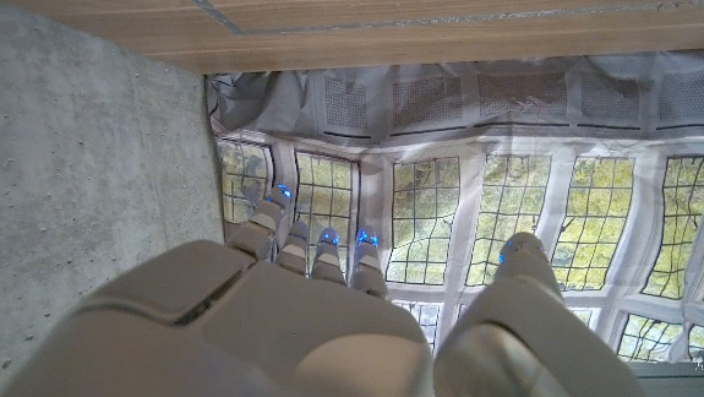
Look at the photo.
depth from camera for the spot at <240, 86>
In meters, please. 0.731 meters
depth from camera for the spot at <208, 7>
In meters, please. 0.376 meters
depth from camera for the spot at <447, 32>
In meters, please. 0.489 meters
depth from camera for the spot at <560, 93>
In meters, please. 0.646 meters
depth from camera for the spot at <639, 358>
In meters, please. 0.794 meters
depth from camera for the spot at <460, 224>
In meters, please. 0.695 meters
